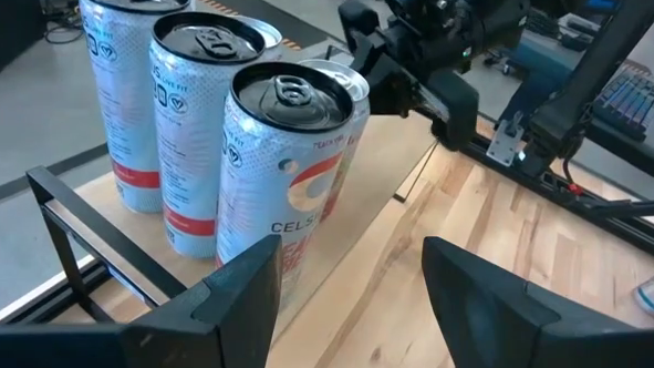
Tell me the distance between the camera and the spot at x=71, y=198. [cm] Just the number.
23
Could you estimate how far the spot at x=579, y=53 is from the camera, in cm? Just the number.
96
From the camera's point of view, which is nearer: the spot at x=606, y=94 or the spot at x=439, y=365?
spot at x=439, y=365
